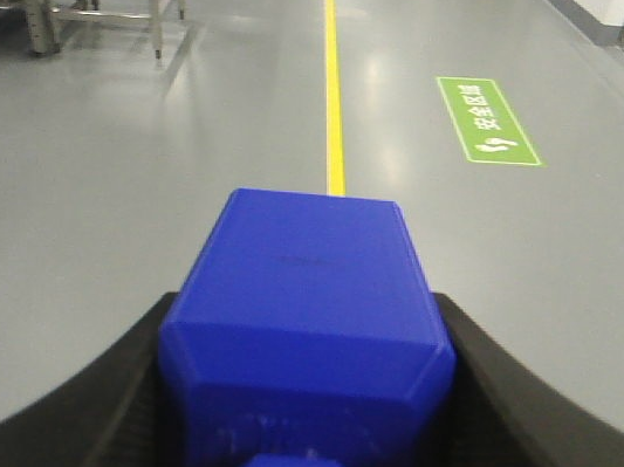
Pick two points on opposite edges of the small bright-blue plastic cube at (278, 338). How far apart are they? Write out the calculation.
Real span: about 4.6 cm
Endpoints: (161, 337), (448, 341)
Span in the image = sqrt((448 - 161)^2 + (341 - 337)^2) = 287 px
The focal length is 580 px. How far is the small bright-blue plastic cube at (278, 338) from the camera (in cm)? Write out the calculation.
Depth = focal length * real span / span in the image = 580 * 4.6 / 287 = 9.3 cm
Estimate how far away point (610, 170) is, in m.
2.126
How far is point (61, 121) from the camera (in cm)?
219.1
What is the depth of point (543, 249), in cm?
172.2
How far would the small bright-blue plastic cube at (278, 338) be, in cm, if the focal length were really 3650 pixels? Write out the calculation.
Depth = focal length * real span / span in the image = 3650 * 4.6 / 287 = 58.5 cm
